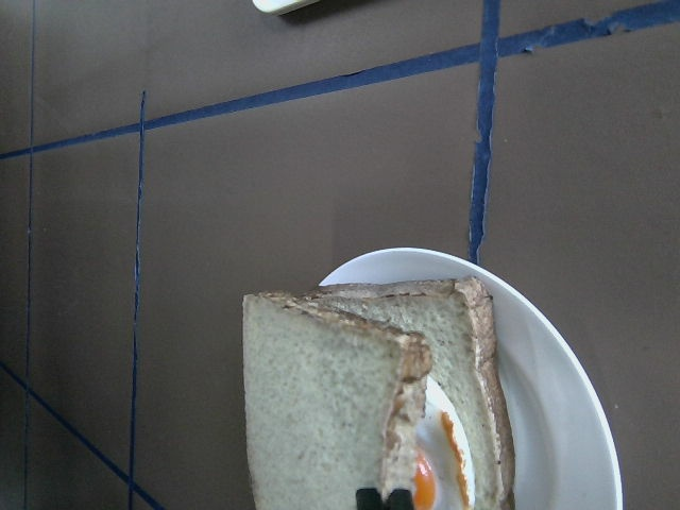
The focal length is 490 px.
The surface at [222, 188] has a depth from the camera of 42.8 cm.
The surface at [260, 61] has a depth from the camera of 39.1 cm.
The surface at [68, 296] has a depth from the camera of 69.0 cm.
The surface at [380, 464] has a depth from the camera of 14.3 cm.
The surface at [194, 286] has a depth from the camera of 45.9 cm.
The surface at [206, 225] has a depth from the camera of 44.6 cm.
